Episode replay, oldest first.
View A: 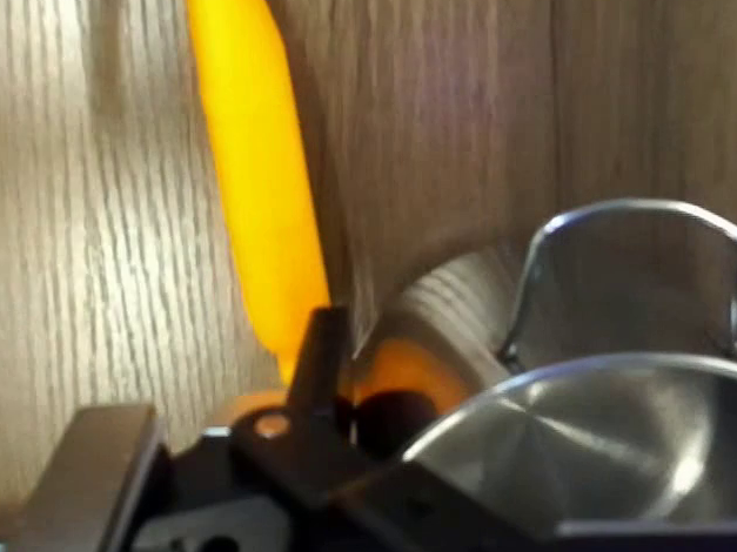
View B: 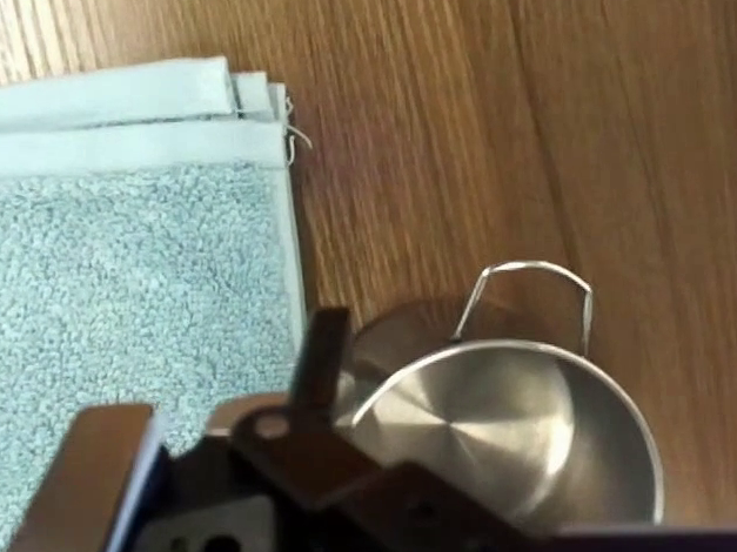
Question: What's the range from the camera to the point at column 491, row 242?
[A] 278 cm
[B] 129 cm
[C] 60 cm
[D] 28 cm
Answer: D

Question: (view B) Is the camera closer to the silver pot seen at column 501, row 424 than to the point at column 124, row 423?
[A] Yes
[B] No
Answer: B

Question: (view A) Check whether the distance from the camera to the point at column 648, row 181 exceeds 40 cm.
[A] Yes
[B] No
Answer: B

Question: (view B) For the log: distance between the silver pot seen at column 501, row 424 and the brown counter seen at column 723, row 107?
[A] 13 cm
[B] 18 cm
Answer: A

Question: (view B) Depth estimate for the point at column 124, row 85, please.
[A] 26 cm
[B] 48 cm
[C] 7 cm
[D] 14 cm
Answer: A

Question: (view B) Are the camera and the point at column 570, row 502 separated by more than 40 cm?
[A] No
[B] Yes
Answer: A

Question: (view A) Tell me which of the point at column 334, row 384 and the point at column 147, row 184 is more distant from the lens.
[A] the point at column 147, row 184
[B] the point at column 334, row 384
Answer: A

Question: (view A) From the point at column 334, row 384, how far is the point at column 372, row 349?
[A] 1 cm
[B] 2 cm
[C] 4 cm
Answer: C

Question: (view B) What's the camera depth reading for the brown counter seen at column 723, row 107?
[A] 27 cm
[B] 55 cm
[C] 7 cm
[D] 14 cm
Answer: A

